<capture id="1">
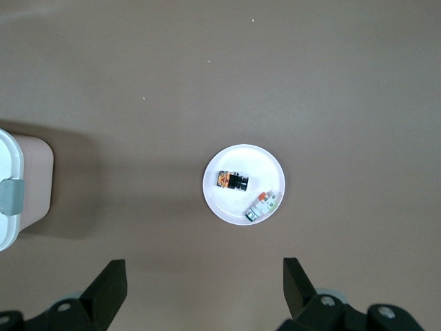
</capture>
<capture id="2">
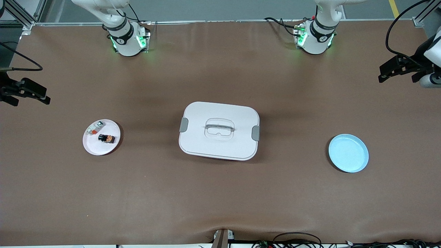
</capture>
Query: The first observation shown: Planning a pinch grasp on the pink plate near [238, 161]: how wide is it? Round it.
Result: Around 7 inches
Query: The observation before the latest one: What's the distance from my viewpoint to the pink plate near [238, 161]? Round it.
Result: Around 24 inches
